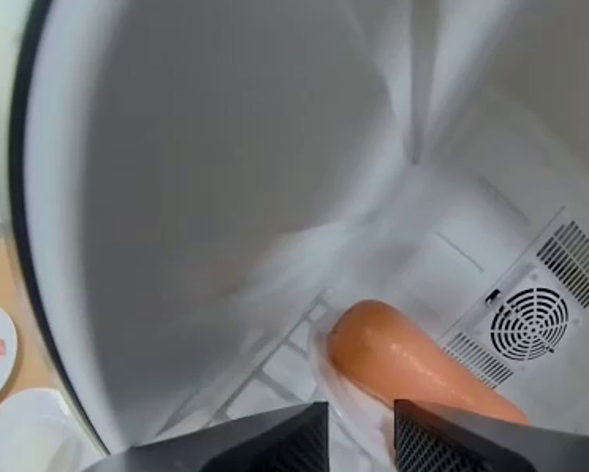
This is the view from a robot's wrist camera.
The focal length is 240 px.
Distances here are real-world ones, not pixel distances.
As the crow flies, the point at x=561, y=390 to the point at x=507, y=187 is 240 millimetres.
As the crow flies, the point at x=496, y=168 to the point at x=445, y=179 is 43 millimetres.
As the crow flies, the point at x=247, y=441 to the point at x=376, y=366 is 67 millimetres.
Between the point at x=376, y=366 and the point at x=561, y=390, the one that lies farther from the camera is the point at x=561, y=390.
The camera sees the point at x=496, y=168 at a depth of 148 millimetres.
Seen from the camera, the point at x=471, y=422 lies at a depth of 45 millimetres.
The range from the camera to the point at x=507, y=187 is 146 millimetres.
